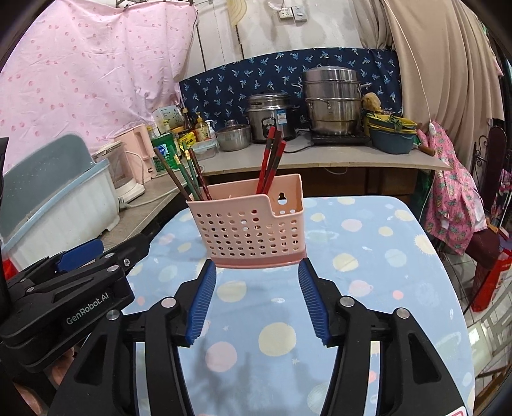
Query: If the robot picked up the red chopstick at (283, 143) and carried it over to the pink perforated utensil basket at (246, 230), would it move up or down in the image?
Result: down
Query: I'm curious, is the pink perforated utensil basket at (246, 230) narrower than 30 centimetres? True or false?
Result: true
